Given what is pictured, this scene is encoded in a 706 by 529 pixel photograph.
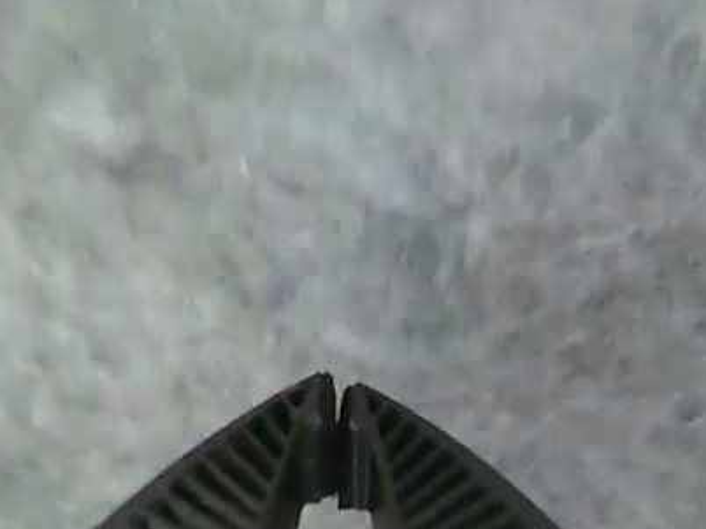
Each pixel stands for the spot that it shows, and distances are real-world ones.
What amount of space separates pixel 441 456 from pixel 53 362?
9.8 cm

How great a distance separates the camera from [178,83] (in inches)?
6.73

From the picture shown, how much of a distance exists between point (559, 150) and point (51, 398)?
12.1cm

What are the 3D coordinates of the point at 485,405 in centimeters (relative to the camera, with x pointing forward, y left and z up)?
(17.2, -2.9, -3.1)

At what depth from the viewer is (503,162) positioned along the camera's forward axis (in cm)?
17.2

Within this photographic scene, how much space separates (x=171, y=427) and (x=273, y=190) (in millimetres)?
55

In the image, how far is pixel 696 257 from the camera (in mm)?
172

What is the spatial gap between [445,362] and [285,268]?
0.133ft

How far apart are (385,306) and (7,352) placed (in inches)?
3.15

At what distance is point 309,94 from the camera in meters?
0.171

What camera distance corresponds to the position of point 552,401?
17.2 centimetres

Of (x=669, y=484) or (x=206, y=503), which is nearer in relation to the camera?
(x=206, y=503)

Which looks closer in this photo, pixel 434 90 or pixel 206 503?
pixel 206 503

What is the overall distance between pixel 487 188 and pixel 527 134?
0.049 feet

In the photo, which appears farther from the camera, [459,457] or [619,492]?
[619,492]

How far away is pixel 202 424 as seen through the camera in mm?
172

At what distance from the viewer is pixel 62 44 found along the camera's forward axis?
0.170 m

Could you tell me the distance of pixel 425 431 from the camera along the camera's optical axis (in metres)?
0.115

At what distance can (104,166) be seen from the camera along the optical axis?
17.1 centimetres

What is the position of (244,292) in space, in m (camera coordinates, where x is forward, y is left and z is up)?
(0.172, 0.023, -0.006)

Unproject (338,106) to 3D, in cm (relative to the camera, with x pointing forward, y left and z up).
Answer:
(17.1, 0.3, 3.4)
